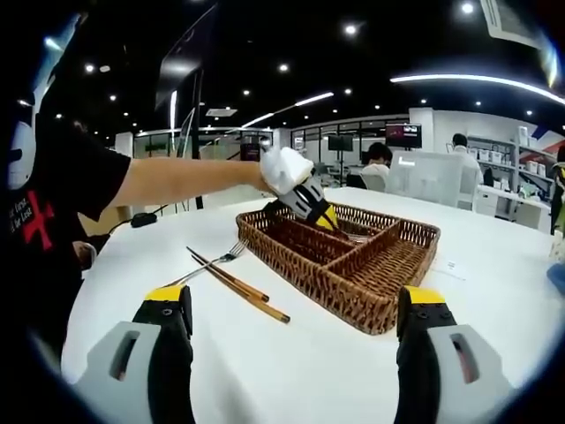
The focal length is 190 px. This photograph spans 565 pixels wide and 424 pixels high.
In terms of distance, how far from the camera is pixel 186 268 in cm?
27.5

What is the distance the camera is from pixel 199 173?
0.312m

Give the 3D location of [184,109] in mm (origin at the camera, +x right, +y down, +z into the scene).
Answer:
(-2932, -2624, 3982)

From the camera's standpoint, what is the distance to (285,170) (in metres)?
0.287

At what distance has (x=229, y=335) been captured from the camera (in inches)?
6.23

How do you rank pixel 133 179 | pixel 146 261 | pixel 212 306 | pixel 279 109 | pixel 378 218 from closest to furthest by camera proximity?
pixel 212 306, pixel 133 179, pixel 146 261, pixel 378 218, pixel 279 109

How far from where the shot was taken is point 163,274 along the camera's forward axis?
0.806 feet

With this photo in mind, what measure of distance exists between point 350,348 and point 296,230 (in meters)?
0.243

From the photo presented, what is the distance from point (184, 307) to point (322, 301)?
0.164 metres

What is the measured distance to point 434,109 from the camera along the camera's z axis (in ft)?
11.346

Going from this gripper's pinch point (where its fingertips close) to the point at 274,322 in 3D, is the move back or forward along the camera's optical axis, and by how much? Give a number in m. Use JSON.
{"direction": "forward", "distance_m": 0.056}

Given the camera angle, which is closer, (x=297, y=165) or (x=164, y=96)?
(x=297, y=165)

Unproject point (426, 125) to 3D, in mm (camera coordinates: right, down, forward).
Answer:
(3489, -2056, 3574)

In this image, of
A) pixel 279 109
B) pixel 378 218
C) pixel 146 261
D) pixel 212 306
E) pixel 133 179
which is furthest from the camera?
pixel 279 109

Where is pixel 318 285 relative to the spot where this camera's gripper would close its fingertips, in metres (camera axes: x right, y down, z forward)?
(0.020, 0.038, 0.074)

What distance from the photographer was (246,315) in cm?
19.2

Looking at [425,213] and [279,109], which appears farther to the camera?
[279,109]

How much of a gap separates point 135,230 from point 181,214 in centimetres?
19.7

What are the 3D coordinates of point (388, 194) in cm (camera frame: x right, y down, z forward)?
(50.8, -5.6, 88.6)

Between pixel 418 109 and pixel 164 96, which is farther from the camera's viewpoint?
pixel 418 109

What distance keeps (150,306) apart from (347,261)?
0.728 ft

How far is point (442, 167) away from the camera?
0.719m

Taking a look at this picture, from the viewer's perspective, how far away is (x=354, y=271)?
0.251 m

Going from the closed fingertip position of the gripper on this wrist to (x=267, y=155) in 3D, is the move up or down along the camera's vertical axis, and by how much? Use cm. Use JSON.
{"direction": "up", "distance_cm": 13.3}

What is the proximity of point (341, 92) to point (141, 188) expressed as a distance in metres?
4.834

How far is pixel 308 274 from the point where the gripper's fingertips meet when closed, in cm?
8.9

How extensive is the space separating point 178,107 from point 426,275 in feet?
18.166
